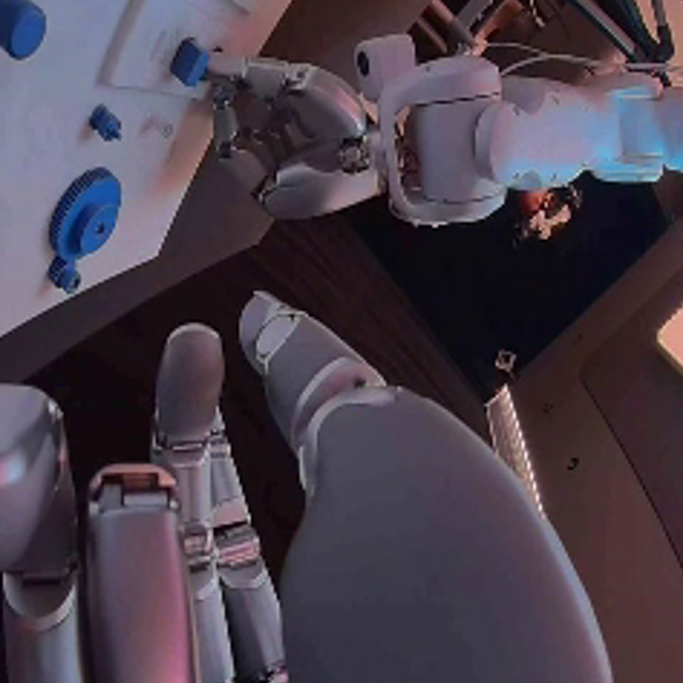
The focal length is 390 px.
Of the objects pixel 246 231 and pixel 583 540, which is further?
pixel 583 540

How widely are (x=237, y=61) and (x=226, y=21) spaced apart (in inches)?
1.08

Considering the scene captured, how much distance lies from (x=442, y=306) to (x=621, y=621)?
1.925 m

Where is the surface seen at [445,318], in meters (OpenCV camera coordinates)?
(0.733, -0.145, 2.764)

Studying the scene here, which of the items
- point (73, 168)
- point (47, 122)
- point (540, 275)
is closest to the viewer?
point (47, 122)

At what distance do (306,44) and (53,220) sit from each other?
306mm

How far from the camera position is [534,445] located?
224.2 cm

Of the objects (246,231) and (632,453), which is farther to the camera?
(632,453)

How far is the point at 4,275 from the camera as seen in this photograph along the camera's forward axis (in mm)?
204

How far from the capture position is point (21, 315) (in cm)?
24.2

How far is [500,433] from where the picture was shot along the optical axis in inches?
101.16

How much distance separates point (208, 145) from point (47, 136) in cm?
21.2

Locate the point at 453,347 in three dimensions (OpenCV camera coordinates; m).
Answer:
(0.813, 0.016, 2.808)

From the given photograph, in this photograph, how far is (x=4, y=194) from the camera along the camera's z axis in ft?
0.563

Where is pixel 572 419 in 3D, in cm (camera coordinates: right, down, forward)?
(139.8, 31.1, 213.6)

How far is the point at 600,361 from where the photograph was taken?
2.257 meters

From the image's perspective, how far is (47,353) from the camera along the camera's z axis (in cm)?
31.8

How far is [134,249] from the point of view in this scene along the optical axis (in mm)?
368

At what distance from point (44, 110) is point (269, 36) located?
0.723ft

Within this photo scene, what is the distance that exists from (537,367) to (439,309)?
807 mm

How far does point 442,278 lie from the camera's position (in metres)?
2.701

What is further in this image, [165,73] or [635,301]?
[635,301]

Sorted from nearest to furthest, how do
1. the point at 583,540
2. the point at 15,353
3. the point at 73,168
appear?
the point at 73,168 < the point at 15,353 < the point at 583,540
